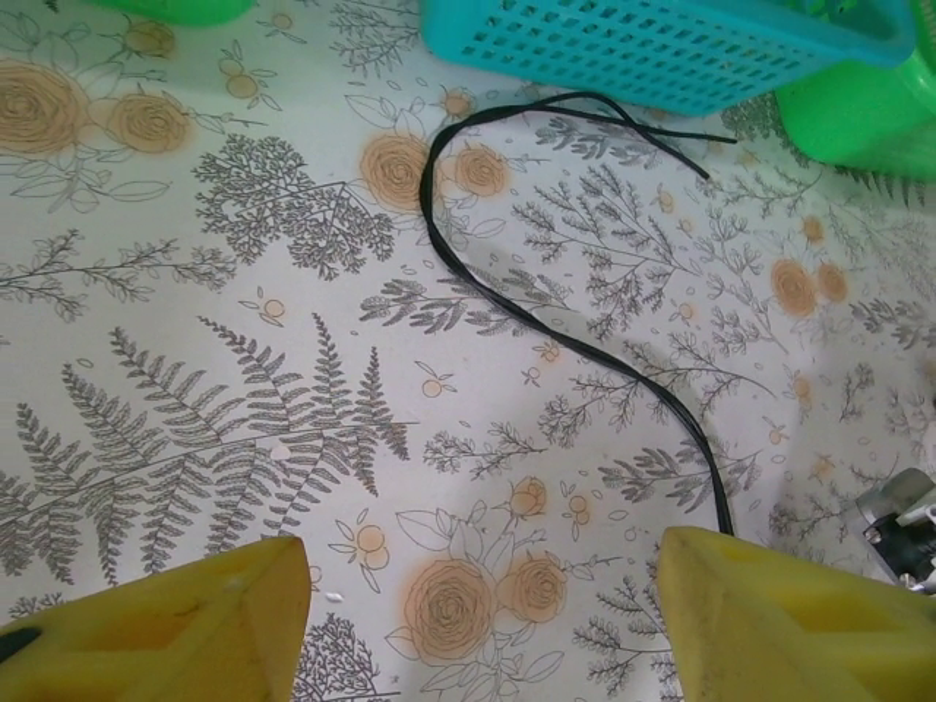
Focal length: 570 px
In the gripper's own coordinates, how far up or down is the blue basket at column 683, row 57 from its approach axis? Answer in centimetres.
The up/down move of the end effector in its own frame that lines it up with the blue basket at column 683, row 57 is 8.1 centimetres up.
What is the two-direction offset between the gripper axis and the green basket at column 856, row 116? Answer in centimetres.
Go 23.0 centimetres to the right and 5.1 centimetres up.
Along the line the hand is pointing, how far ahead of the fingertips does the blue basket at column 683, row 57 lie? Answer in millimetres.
Around 248 millimetres to go.
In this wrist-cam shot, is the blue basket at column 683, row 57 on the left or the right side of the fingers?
Right, no doubt.
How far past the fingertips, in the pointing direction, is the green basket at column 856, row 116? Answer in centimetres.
Around 30.2 centimetres to go.
